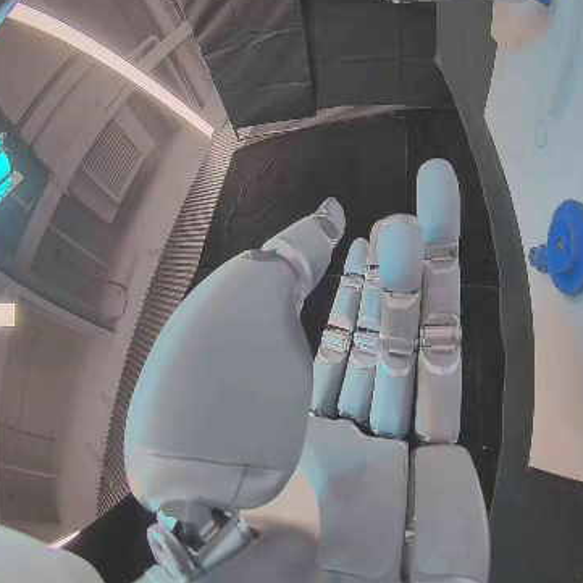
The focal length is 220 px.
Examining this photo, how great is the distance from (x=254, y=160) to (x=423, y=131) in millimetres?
945

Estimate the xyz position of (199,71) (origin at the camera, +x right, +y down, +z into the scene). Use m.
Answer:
(-1.080, -2.050, 1.952)

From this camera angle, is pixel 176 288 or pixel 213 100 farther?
pixel 213 100

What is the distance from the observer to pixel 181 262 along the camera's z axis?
1150 millimetres

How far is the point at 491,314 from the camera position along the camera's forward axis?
1.714 feet

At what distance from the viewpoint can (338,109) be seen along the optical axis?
3.673 feet

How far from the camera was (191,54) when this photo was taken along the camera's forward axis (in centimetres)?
185.8

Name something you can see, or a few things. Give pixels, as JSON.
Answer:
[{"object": "blue gear", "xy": [572, 243]}]

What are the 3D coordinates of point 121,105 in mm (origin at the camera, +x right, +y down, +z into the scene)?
(-1376, -1199, 1224)

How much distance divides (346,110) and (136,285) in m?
1.568

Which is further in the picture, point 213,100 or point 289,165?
point 213,100

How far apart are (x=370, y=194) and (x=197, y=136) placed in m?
1.739

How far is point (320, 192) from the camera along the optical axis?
93.1 cm

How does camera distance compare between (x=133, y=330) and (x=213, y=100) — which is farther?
(x=213, y=100)

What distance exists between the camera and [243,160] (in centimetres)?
128.4

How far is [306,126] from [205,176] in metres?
0.745

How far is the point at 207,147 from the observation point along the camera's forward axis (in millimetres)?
1593

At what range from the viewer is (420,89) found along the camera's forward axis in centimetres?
83.2
